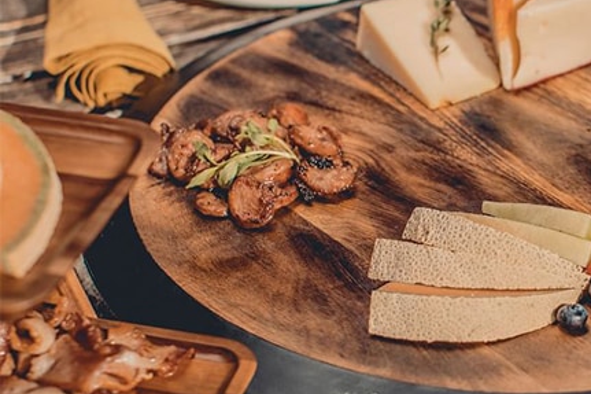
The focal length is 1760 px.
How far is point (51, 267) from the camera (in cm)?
83.0
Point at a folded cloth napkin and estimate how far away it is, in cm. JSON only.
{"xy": [89, 15], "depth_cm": 131.4}
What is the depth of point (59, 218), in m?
0.858
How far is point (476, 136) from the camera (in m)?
1.203
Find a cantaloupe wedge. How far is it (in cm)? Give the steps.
Location: (458, 269)
Edges: (370, 258), (576, 280)
Apparent size = sqrt((576 - 370)^2 + (280 - 258)^2) = 207 px
Actual size ≈ 12.2 cm
Depth = focal length * actual size / apparent size = 1760 * 12.2 / 207 = 103.7 cm
